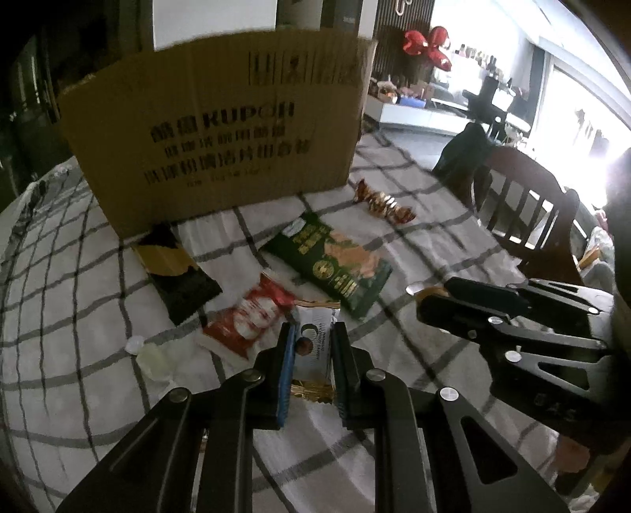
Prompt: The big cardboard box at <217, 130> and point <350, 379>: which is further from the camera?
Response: The big cardboard box at <217, 130>.

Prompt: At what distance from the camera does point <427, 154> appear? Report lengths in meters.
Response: 1.972 m.

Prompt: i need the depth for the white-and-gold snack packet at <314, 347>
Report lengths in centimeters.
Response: 11.5 cm.

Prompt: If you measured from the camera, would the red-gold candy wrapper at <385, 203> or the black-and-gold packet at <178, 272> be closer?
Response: The black-and-gold packet.

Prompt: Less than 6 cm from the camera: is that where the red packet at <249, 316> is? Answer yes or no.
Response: No.

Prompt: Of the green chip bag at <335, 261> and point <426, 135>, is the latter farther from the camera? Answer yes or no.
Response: Yes.

